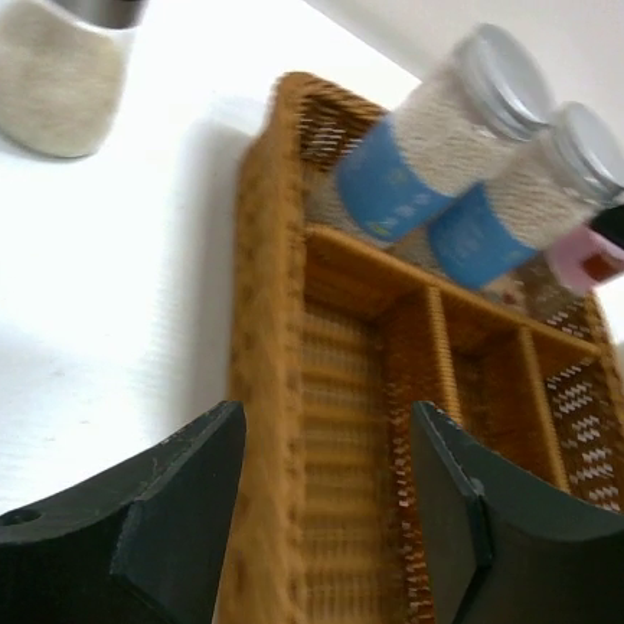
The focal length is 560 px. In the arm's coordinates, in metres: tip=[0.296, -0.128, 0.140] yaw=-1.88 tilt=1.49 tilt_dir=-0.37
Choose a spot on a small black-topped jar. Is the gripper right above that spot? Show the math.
Small black-topped jar: pixel (54, 55)
Going straight down, the gripper lands at: (154, 522)
Gap right in the image ≈ -0.098 m
Gap up in the image ≈ 0.164 m
Image right, in the arm's axes = (cos(yaw), sin(yaw)) = (cos(-1.88), sin(-1.88)) = (-0.304, -0.953)
Image up, in the arm's axes = (-sin(yaw), cos(yaw)) = (0.953, -0.304)
Move = gap right * image right + gap up * image up = -0.098 * (-0.304, -0.953) + 0.164 * (0.953, -0.304) = (0.186, 0.044) m
Target = tip + move = (0.296, -0.128) + (0.186, 0.044) = (0.482, -0.084) m
Distance to move = sqrt(0.186^2 + 0.044^2) = 0.191 m
Lined up (within 0.02 m)? 0.191 >= 0.02, so no
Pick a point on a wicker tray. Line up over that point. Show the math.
Wicker tray: pixel (348, 335)
Going straight down, the gripper lands at: (154, 522)
Gap right in the image ≈ 0.093 m
Gap up in the image ≈ 0.127 m
Image right, in the arm's axes = (cos(yaw), sin(yaw)) = (cos(-1.88), sin(-1.88)) = (-0.304, -0.953)
Image up, in the arm's axes = (-sin(yaw), cos(yaw)) = (0.953, -0.304)
Move = gap right * image right + gap up * image up = 0.093 * (-0.304, -0.953) + 0.127 * (0.953, -0.304) = (0.093, -0.127) m
Target = tip + move = (0.296, -0.128) + (0.093, -0.127) = (0.389, -0.255) m
Distance to move = sqrt(0.093^2 + (-0.127)^2) = 0.157 m
Lined up before moving (within 0.02 m)? 0.157 >= 0.02, so no
